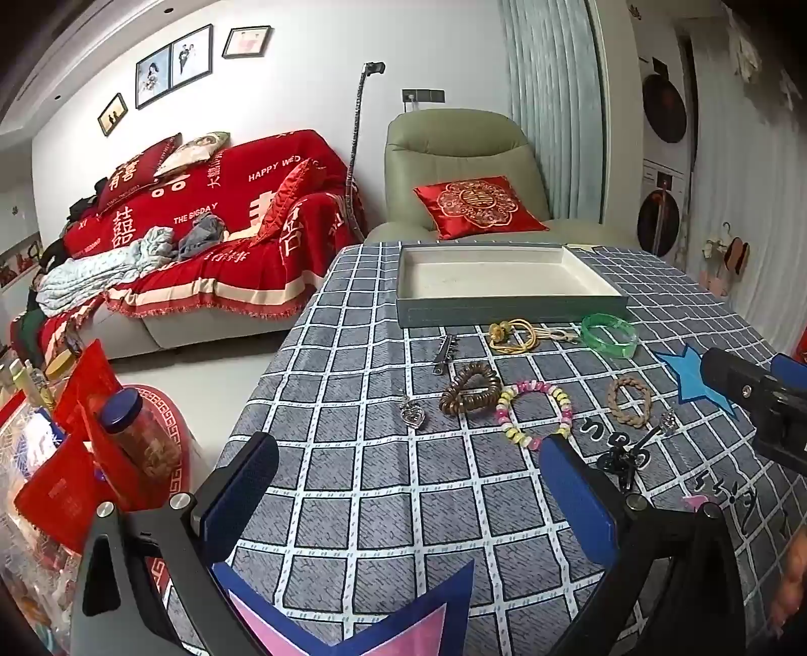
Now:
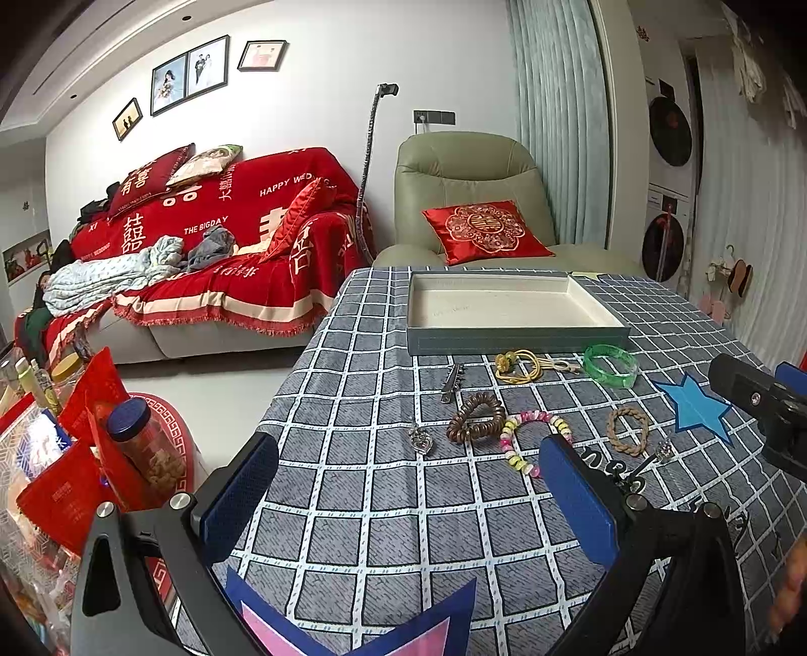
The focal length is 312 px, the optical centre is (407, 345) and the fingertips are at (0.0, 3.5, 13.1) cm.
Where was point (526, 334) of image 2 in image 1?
[521, 303]
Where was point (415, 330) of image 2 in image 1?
[406, 301]
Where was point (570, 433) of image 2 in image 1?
[569, 404]
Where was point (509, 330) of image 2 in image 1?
[503, 299]
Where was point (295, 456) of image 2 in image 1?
[282, 435]
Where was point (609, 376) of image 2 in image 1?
[608, 345]
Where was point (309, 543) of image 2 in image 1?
[297, 526]
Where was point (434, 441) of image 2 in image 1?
[426, 414]
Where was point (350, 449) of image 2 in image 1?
[339, 425]
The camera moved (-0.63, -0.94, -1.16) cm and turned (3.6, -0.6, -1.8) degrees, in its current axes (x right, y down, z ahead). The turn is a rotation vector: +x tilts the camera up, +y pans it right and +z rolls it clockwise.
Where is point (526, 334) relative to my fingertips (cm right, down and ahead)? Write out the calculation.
In image 1: (521, 303)
Lens distortion: small
Corrected for the turn = (521, 303) rotated by (-3.6, 0.6, 1.8) degrees = (525, 326)
Parallax in y = 326 - 334 = -8 px, too small to triangulate
Depth by eye ~ 33.7 cm
Right of the camera ~ 13.6 cm
Down from the camera ~ -1.2 cm
From the fingertips = (right, down, depth) - fingertips = (13.6, -1.2, 33.7) - (0.0, 3.5, 13.1) = (13.6, -4.7, 20.6) cm
Between the fingers? no
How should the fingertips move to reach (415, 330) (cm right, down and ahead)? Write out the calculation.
In image 1: (406, 301)
Lens distortion: small
Corrected for the turn = (406, 301) rotated by (-3.6, 0.6, 1.8) degrees = (410, 321)
Parallax in y = 321 - 330 = -9 px, too small to triangulate
Depth by eye ~ 34.1 cm
Right of the camera = (x - centre x) * depth / focal length = (415 - 407) * 34.1 / 312 = 0.9 cm
Down from the camera = (y - centre y) * depth / focal length = (330 - 345) * 34.1 / 312 = -1.6 cm
From the fingertips = (right, down, depth) - fingertips = (0.9, -1.6, 34.1) - (0.0, 3.5, 13.1) = (0.9, -5.1, 21.0) cm
Between the fingers? no
